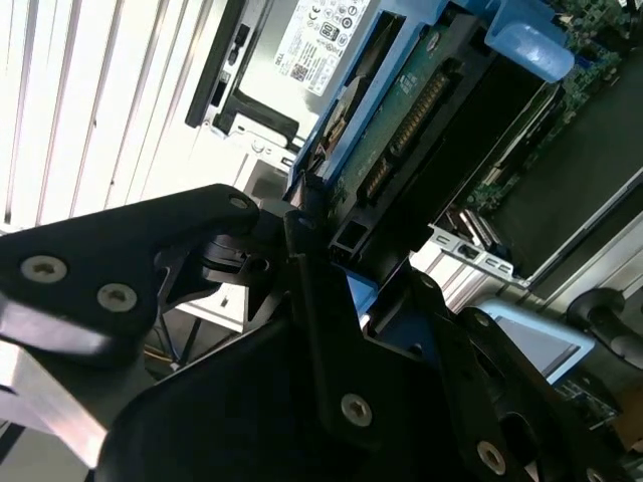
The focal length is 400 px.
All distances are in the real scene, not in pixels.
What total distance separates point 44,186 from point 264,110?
389 mm

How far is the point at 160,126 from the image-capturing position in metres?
0.474

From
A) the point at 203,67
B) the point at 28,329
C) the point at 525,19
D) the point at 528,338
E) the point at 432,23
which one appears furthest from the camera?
the point at 528,338

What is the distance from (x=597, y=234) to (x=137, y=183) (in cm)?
51.2

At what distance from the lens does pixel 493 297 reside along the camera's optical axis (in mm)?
576

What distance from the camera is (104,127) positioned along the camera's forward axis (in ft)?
1.562

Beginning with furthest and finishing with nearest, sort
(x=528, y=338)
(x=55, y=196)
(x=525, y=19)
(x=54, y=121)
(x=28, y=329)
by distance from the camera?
1. (x=528, y=338)
2. (x=55, y=196)
3. (x=54, y=121)
4. (x=525, y=19)
5. (x=28, y=329)

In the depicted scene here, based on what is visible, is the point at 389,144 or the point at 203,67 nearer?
the point at 389,144

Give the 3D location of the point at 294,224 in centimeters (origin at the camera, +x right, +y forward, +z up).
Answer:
(-0.7, 11.4, 0.4)

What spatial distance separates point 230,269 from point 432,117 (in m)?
0.067

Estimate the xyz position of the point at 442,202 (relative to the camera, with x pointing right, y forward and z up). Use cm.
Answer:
(3.4, 11.2, 1.0)

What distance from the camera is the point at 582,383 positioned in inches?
72.43

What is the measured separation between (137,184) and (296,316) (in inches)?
19.62

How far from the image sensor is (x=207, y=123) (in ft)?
0.988

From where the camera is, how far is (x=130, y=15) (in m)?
0.412

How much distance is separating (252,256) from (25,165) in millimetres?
541

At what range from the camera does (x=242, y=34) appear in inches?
10.59

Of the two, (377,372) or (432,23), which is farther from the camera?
(432,23)

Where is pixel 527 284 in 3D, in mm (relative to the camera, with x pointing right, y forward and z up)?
(198, 376, -43)

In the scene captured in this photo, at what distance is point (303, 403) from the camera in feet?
0.220

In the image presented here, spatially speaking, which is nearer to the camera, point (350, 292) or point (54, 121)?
point (350, 292)

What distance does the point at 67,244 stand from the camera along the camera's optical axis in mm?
72
